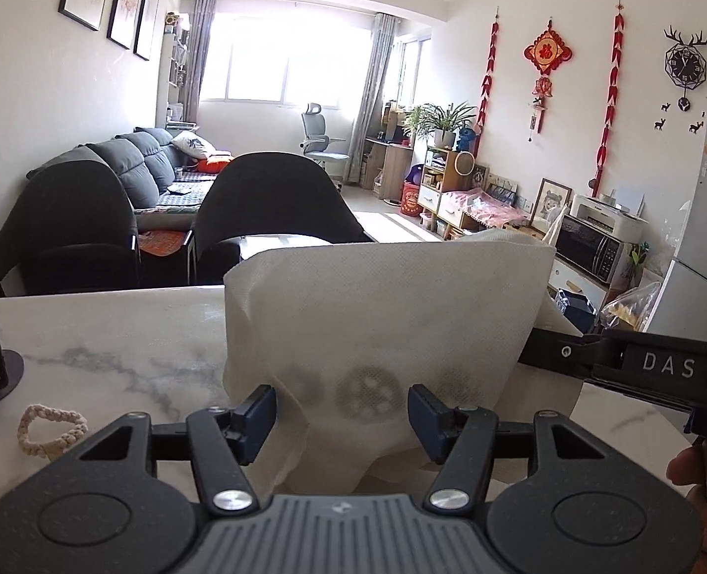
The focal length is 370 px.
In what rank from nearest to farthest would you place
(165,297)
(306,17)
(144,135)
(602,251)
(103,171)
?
(165,297)
(103,171)
(602,251)
(144,135)
(306,17)

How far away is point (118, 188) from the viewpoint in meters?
0.861

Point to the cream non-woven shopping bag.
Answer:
(385,310)

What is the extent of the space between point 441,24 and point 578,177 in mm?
2616

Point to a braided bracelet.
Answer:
(51, 431)

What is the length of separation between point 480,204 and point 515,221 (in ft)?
1.245

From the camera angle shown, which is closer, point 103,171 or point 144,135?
point 103,171

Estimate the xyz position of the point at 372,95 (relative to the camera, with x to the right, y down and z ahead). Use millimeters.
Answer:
(278, -2643, 4595)

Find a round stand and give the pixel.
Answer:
(13, 374)

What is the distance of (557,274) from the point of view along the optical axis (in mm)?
2065

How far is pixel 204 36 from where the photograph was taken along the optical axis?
351.6 cm

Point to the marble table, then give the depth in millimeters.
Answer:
(128, 339), 317 millimeters

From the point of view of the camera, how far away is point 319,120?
4425 millimetres

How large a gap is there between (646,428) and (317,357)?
1.256 ft

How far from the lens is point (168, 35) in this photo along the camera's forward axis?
2.763 m

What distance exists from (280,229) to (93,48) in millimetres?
1523

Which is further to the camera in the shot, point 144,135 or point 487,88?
point 487,88

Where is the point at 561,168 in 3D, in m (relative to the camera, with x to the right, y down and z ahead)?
(1.519, -0.876, 2.287)

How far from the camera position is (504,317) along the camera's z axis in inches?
5.91

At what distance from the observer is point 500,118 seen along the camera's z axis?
2.821 m

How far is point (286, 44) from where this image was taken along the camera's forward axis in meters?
4.045
